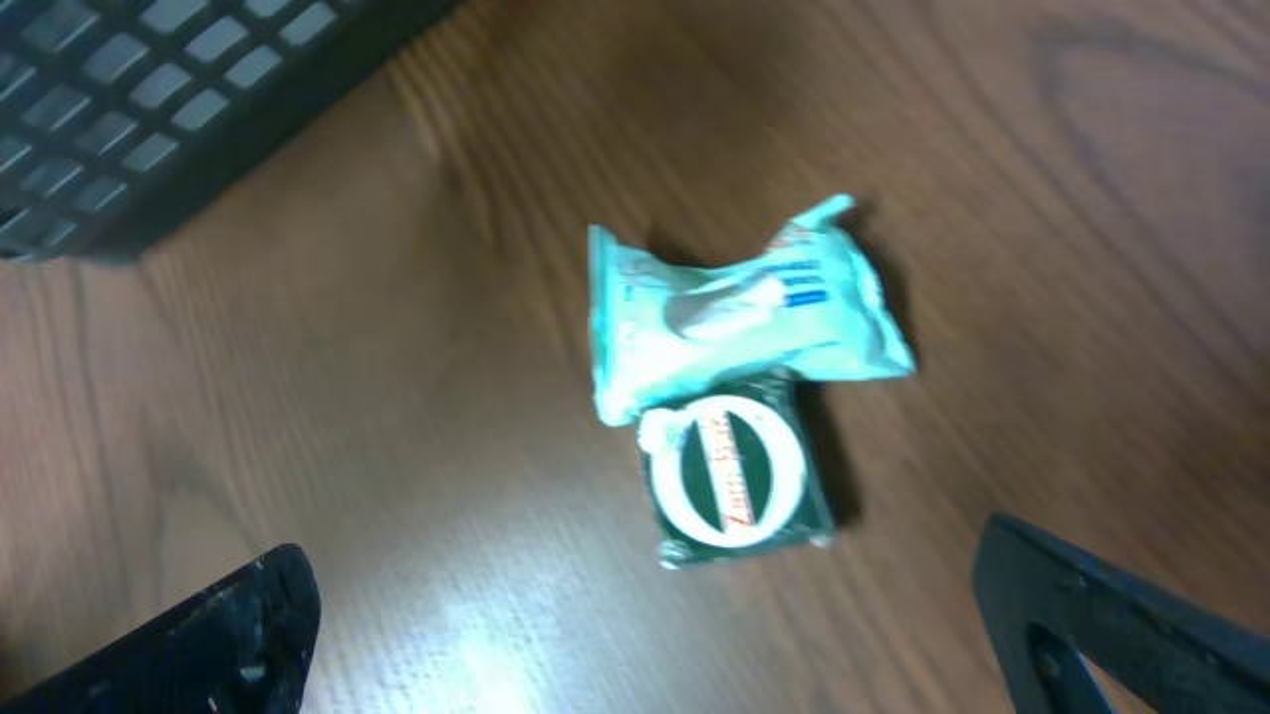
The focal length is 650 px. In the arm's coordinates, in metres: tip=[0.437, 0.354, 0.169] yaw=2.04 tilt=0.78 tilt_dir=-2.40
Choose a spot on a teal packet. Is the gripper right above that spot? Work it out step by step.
Teal packet: at (695, 326)
Going straight down, the gripper lands at: (741, 575)
Offset right in the picture ~ -0.008 m
Offset up in the picture ~ 0.089 m
Picture right, in the arm's axes = (cos(yaw), sin(yaw)) = (cos(2.04), sin(2.04)) = (-0.452, 0.892)
Picture up, in the arm's axes = (-sin(yaw), cos(yaw)) = (-0.892, -0.452)
Move = offset right * picture right + offset up * picture up = -0.008 * (-0.452, 0.892) + 0.089 * (-0.892, -0.452) = (-0.076, -0.047) m
New position = tip + move = (0.437, 0.354) + (-0.076, -0.047) = (0.361, 0.307) m
Length of the move = sqrt((-0.076)**2 + (-0.047)**2) = 0.089 m
Lined up (within 0.02 m)? 0.089 >= 0.02, so no
